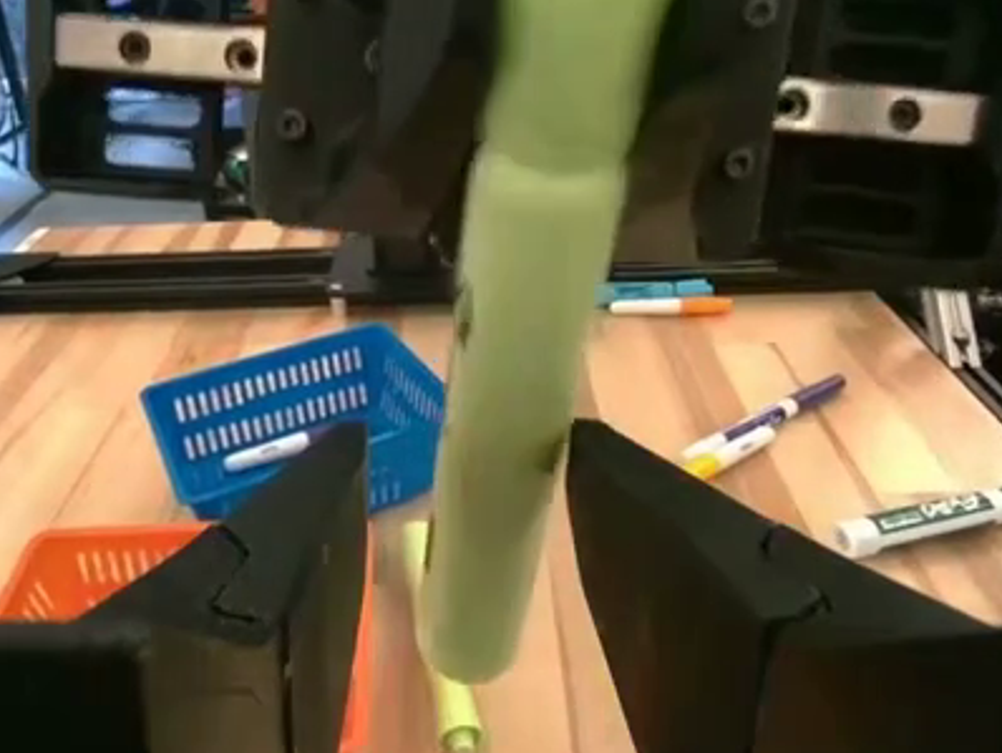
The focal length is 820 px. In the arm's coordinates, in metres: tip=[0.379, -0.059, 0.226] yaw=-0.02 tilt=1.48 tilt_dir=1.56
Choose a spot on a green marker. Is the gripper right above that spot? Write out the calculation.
Green marker: pixel (529, 285)
Going straight down, the gripper lands at: (473, 462)
Error right in the picture ~ 0.008 m
Error up in the picture ~ -0.002 m
Picture right, in the arm's axes = (cos(yaw), sin(yaw)) = (cos(-0.02), sin(-0.02)) = (1.000, -0.020)
Picture up, in the arm's axes = (-sin(yaw), cos(yaw)) = (0.020, 1.000)
Move = error right * picture right + error up * picture up = 0.008 * (1.000, -0.020) + (-0.002) * (0.020, 1.000) = (0.008, -0.002) m
New position = tip + move = (0.379, -0.059) + (0.008, -0.002) = (0.387, -0.061) m
Length of the move = sqrt(0.008**2 + (-0.002)**2) = 0.008 m
Lined up (within 0.02 m)? 0.008 < 0.02, so yes
